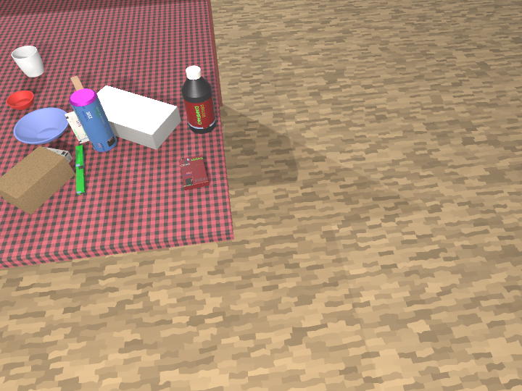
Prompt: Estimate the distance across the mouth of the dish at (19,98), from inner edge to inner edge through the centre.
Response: about 5.9 cm

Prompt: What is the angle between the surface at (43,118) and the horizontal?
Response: about 42 degrees

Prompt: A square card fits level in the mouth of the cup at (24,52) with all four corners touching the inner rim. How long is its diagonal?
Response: about 5.8 cm

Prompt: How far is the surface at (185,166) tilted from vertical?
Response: about 90 degrees

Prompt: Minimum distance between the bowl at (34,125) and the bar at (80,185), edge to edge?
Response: about 4.0 cm

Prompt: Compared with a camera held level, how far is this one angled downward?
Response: about 53 degrees

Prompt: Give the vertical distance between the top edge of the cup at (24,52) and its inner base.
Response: about 5.1 cm

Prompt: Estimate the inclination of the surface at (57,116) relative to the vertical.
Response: about 45 degrees

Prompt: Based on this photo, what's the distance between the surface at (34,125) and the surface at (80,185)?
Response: about 23.7 cm

